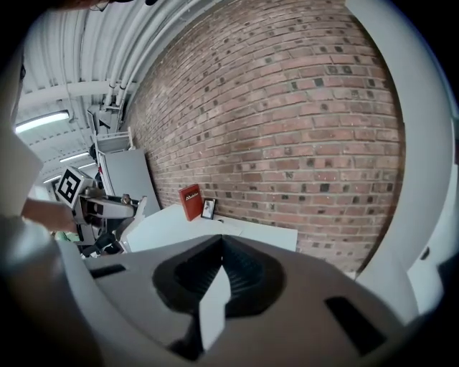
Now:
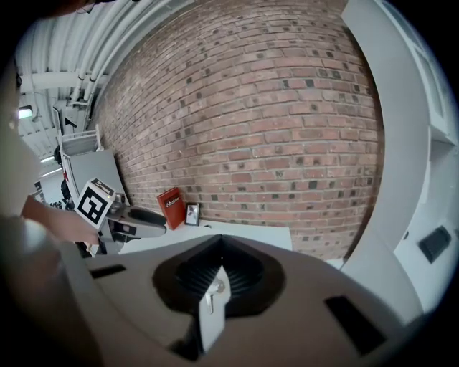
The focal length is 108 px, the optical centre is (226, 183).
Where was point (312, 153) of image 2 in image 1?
[323, 155]
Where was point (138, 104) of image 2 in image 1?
[165, 110]
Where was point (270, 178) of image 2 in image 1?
[280, 179]
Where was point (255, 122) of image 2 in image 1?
[266, 125]
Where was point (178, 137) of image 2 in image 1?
[198, 140]
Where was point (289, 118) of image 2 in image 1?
[298, 119]
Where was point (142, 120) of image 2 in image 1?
[169, 124]
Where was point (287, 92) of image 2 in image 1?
[296, 93]
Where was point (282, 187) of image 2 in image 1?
[292, 188]
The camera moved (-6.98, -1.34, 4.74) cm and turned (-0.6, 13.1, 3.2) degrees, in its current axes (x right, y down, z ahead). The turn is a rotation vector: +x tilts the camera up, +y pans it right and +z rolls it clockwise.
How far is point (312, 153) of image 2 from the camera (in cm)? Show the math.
Same point in image 1: (323, 155)
Lens distortion: too large to triangulate
Depth ~ 40.6 cm
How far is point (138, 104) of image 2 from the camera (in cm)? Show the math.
Same point in image 1: (165, 110)
Lens distortion: too large to triangulate
Depth ~ 60.1 cm
